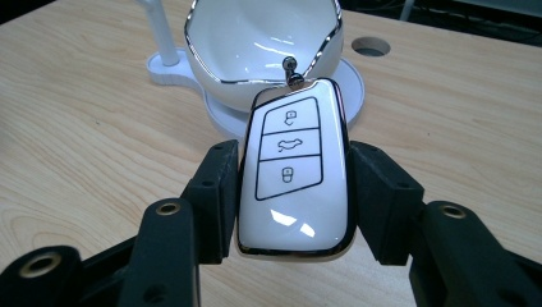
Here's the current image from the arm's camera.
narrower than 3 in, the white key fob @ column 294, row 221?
Yep.
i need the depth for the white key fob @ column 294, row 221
Around 8.6 cm.
